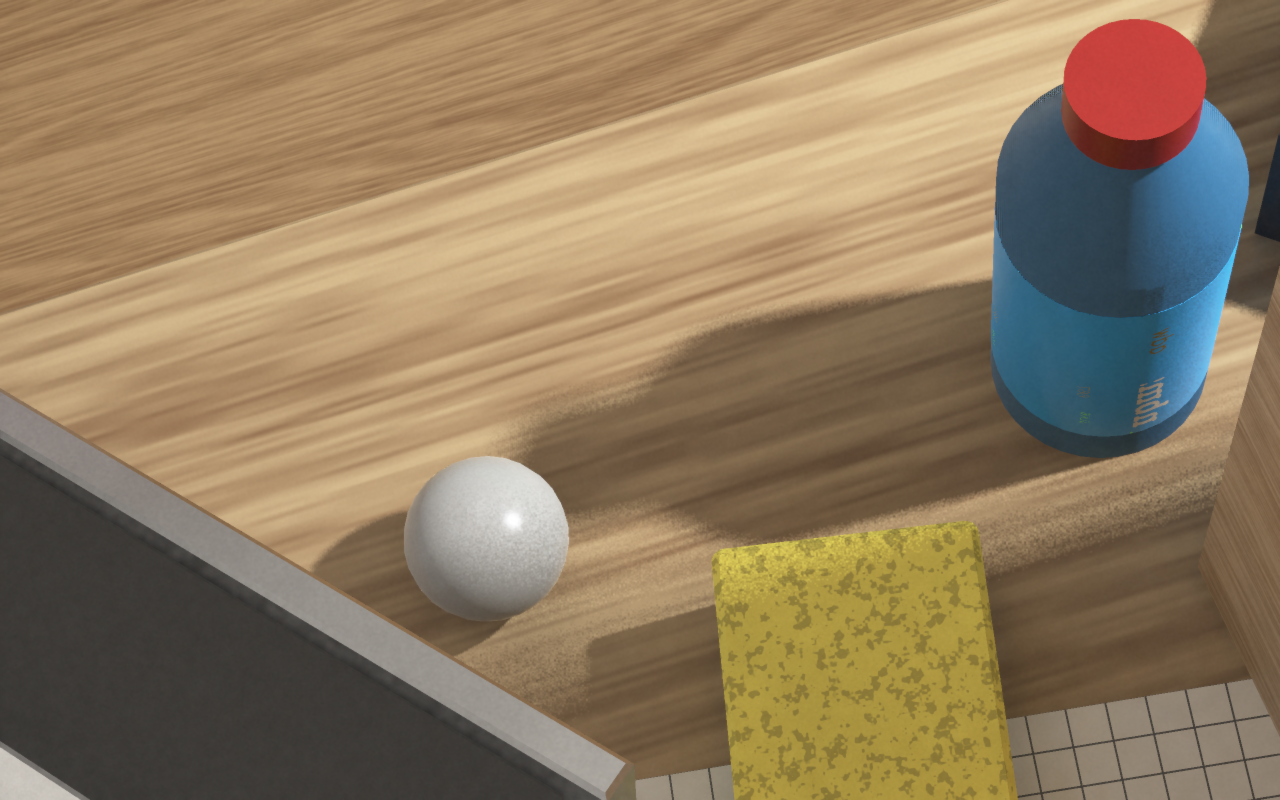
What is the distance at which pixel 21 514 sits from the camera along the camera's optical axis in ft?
1.475

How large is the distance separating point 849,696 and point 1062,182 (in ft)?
0.439

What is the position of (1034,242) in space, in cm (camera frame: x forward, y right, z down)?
(54.7, 9.0, -3.6)

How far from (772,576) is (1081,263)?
111 millimetres

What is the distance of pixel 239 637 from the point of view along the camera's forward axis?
429 millimetres

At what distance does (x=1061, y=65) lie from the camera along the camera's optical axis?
2.240 ft

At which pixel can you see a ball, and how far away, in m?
[486,538], 0.602 m

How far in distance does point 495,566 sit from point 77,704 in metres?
0.114

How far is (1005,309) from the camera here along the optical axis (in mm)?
592

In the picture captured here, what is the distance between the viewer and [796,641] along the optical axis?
583 mm

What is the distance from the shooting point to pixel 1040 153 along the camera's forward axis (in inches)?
21.24

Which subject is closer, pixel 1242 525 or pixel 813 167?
pixel 1242 525

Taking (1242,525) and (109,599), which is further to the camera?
(1242,525)

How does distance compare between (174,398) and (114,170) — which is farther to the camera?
(114,170)

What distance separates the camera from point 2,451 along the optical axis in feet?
1.405

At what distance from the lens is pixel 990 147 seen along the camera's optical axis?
2.215 ft

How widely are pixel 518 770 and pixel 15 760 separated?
270 mm

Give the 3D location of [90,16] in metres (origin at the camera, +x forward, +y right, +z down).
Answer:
(1.647, -0.377, -0.263)
